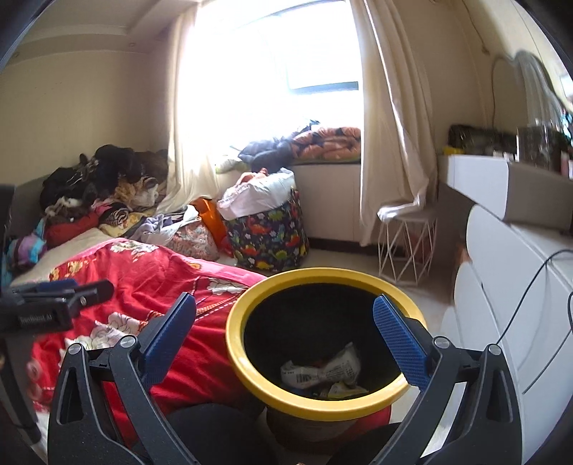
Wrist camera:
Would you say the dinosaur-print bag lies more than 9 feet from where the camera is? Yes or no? No
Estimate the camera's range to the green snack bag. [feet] No green snack bag in view, so I can't say.
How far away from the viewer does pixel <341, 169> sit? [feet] That's 4.6 feet.
